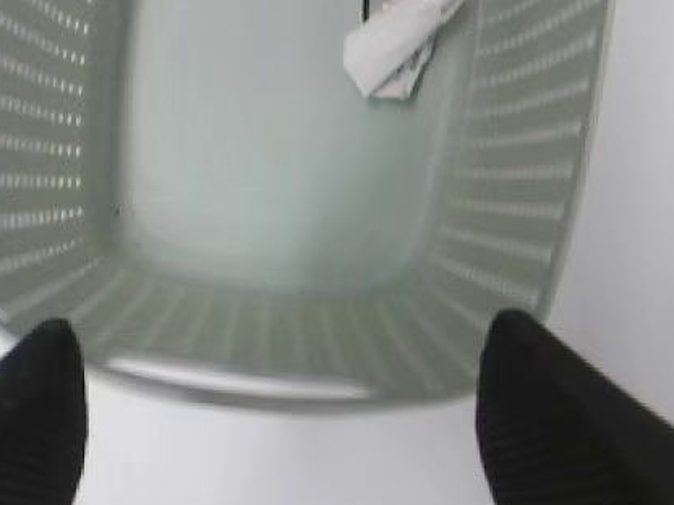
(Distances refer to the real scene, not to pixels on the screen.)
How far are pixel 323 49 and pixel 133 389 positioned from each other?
134 mm

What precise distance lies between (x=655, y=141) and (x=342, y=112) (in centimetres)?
10.8

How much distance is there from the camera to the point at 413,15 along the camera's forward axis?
0.26m

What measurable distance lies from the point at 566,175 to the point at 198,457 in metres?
0.16

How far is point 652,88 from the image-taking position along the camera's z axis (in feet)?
0.91

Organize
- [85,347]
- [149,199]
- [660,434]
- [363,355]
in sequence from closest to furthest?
[660,434]
[85,347]
[363,355]
[149,199]

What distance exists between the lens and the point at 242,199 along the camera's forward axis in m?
0.27

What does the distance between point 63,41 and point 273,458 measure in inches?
6.12

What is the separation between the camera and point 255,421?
0.913 ft

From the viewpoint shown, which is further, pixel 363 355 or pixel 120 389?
pixel 120 389

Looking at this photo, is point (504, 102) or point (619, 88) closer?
point (504, 102)

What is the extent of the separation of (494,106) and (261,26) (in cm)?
8.3

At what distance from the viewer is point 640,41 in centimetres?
27.6

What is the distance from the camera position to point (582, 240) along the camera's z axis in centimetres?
28.1

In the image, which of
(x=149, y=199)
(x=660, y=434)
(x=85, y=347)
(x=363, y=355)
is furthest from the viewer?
(x=149, y=199)

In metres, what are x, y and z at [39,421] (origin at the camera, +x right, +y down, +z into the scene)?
(-0.037, 0.021, 0.099)

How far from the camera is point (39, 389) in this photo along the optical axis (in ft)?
0.33

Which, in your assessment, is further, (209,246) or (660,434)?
(209,246)

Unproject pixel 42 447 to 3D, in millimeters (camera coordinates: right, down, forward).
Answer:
(-37, 25, 101)

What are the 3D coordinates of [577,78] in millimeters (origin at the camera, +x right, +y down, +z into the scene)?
(63, -46, 211)

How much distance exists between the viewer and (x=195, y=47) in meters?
0.27

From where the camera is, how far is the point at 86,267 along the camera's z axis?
0.24 metres
